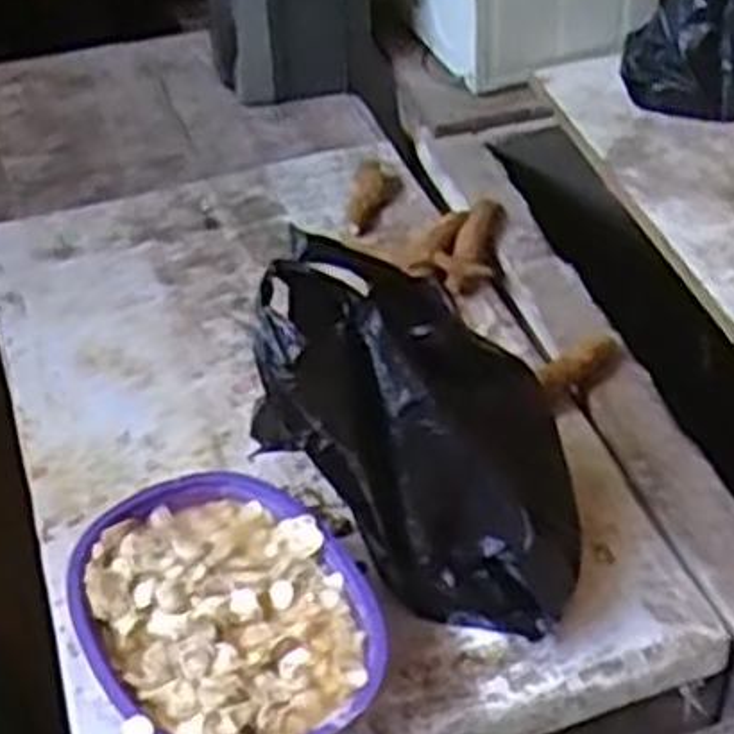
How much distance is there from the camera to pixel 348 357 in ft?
3.309

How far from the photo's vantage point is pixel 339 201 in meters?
1.693

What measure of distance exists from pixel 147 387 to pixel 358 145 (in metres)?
0.553

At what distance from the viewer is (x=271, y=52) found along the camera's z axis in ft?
6.028

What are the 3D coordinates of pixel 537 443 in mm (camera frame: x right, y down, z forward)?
(159, 71, 1150)

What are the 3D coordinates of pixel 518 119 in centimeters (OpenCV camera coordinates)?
(21.6, -35.4, 175.6)

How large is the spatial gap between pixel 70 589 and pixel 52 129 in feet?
3.540

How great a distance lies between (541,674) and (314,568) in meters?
0.213

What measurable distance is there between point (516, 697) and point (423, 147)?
3.092ft

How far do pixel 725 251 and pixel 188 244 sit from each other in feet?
2.271

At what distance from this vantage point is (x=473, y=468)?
40.46 inches

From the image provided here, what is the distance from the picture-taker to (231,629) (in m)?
1.023

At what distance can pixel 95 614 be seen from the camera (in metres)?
1.058

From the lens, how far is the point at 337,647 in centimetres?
102.2

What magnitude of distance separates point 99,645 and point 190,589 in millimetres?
86

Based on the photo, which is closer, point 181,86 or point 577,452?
point 577,452

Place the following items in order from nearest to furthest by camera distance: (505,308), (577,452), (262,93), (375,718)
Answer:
(375,718), (577,452), (505,308), (262,93)

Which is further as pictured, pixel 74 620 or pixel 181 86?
pixel 181 86

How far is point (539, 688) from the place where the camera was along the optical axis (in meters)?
1.038

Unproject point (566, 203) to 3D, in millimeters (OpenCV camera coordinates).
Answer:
(257, -211, 1583)

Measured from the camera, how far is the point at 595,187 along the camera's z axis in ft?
5.246

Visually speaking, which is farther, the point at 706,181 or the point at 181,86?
the point at 181,86

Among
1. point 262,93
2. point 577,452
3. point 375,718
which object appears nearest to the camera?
point 375,718
